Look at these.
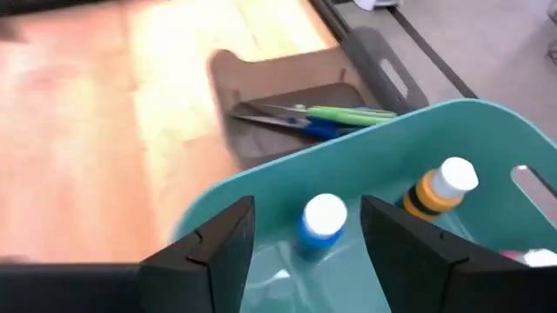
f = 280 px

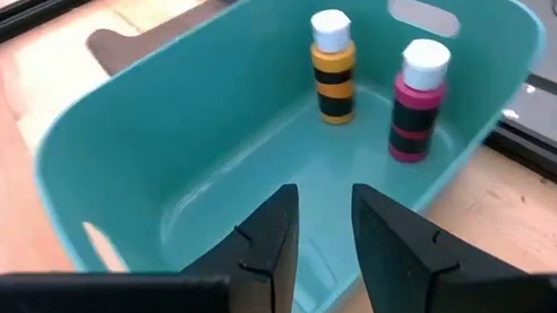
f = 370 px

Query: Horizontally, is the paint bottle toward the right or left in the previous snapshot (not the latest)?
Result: Right.
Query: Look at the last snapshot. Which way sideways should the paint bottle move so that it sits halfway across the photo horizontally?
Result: Left.
